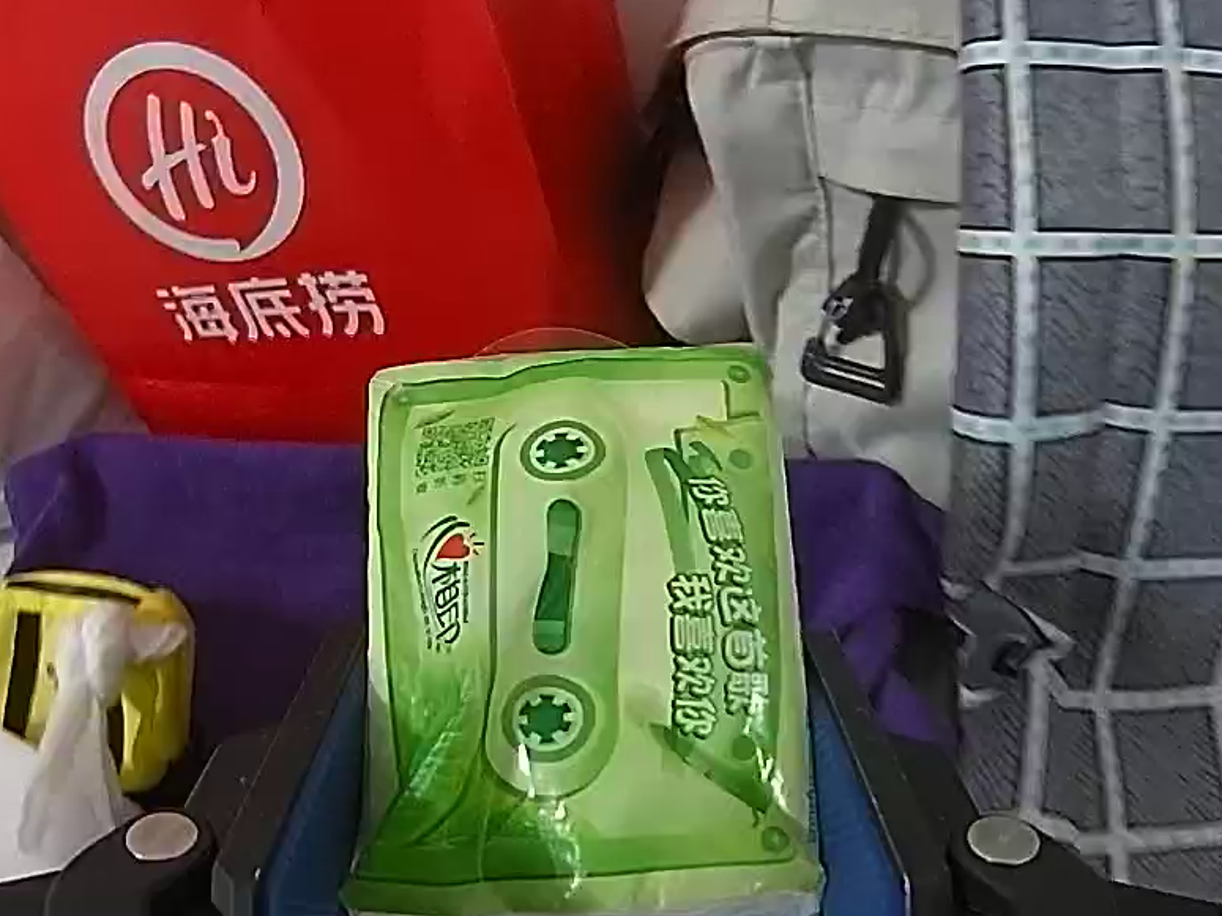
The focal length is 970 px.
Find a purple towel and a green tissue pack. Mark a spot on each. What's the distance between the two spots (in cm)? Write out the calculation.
Purple towel: pixel (251, 530), depth ≈ 36.4 cm
Green tissue pack: pixel (584, 779), depth ≈ 9.6 cm
Gap in the image plane ≈ 13.0 cm
Depth gap = 36.4 - 9.6 = 26.8 cm
Total distance = √(gap in the image plane² + depth gap²) = √(13.0² + 26.8²) = 29.8 cm
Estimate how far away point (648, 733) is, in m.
0.10
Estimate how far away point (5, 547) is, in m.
0.41
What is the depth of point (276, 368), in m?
0.36
